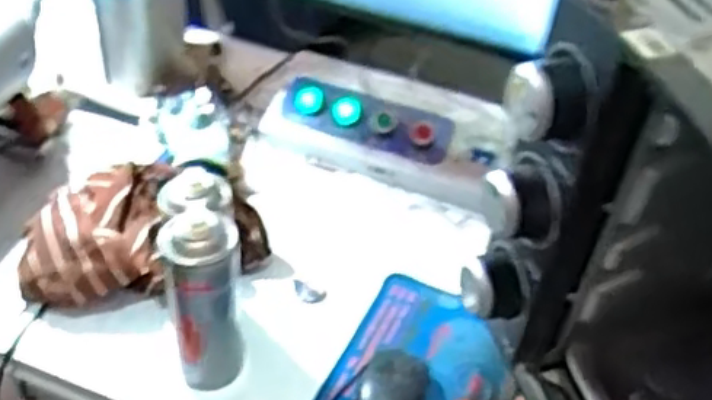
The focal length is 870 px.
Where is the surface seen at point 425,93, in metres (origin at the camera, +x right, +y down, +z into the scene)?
(0.090, -0.138, 1.143)

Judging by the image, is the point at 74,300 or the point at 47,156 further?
the point at 47,156

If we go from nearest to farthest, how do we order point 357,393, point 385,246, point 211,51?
point 357,393 → point 385,246 → point 211,51

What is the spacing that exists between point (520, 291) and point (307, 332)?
461 mm

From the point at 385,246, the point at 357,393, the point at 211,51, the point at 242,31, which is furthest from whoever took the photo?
the point at 242,31

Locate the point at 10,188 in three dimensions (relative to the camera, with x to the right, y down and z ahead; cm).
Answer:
(-41.8, -1.4, 103.8)

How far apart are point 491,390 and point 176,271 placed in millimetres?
364

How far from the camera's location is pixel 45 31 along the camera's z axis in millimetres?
1510

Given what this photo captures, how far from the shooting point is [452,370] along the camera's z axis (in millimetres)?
920

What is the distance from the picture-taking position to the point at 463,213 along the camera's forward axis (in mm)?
1093

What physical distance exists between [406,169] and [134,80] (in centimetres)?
41.7

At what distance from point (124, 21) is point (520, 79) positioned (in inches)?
30.40

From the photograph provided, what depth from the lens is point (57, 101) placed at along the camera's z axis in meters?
1.165

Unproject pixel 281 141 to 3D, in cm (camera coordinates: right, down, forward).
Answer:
(-9.9, -7.8, 116.2)

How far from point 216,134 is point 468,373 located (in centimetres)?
45.3

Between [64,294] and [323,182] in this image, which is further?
[323,182]

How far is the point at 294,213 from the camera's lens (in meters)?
1.129

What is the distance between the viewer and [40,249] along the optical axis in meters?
0.930

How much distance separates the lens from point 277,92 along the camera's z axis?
1.205 metres

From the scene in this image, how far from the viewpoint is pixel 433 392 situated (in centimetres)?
85.5

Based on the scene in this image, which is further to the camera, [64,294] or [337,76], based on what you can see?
[337,76]

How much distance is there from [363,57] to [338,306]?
1.225 ft

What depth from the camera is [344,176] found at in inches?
44.62
